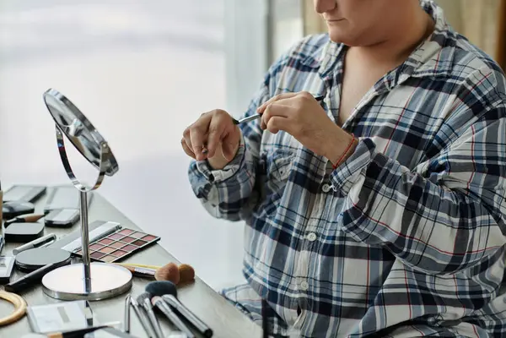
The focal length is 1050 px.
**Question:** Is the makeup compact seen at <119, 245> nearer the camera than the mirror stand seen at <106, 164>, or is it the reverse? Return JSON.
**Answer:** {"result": "mirror stand"}

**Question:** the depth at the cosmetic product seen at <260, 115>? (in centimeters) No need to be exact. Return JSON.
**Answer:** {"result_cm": 172}

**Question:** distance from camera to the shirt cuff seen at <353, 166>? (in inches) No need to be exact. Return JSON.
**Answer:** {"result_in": 64}

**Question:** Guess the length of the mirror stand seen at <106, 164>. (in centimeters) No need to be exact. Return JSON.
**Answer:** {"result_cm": 29}

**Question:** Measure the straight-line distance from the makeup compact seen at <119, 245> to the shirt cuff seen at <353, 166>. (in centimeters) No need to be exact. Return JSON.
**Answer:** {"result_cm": 39}

